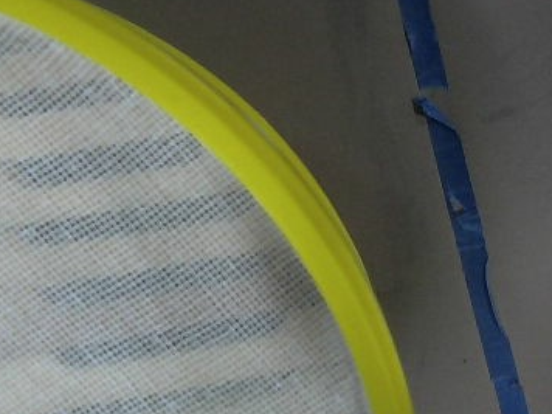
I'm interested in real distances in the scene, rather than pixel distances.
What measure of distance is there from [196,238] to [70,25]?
51 millimetres

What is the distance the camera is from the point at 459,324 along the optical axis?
0.253 metres

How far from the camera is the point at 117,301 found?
0.159 metres

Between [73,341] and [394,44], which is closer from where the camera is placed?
[73,341]

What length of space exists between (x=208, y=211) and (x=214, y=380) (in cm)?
3.9

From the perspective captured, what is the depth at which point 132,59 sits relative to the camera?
0.122 meters

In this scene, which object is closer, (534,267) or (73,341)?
(73,341)

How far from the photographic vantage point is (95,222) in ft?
0.510

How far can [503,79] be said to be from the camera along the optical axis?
240 mm

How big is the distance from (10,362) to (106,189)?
46mm

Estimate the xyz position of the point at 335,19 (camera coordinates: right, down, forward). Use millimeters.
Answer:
(20, -62, 239)

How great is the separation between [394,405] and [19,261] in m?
0.085

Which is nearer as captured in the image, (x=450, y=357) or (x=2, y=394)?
(x=2, y=394)

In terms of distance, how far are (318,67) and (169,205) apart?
10.6 centimetres

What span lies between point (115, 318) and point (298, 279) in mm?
41

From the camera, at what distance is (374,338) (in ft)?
0.417

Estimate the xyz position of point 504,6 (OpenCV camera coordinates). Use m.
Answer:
(0.077, -0.067, 0.237)

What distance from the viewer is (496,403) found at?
258 millimetres

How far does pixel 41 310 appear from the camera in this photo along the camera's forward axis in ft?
0.528

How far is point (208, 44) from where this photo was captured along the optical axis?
241 millimetres

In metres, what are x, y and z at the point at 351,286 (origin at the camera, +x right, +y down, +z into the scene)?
(0.013, 0.014, 0.126)
